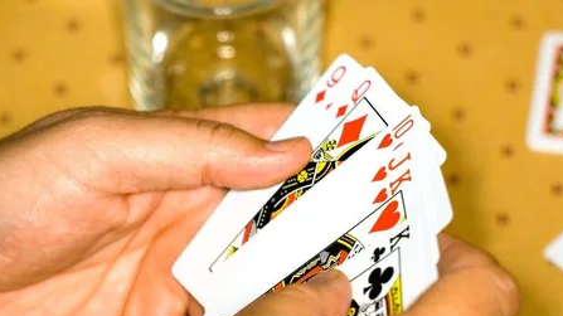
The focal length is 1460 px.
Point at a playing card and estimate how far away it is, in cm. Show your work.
Pixel: (281, 197)
Edges: (180, 280), (392, 91)
Span in pixels = sqrt((392 - 180)^2 + (280 - 91)^2) = 284 px
Physical span: about 8.9 cm
Depth = focal length * physical span / span in pixels = 1460 * 8.9 / 284 = 45.8 cm
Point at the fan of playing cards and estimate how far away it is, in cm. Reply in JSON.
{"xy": [331, 209], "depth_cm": 44.5}
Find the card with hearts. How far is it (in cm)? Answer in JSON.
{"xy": [345, 225], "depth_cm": 44.1}
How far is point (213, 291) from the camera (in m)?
0.468
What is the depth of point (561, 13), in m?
0.565
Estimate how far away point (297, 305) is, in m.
0.407
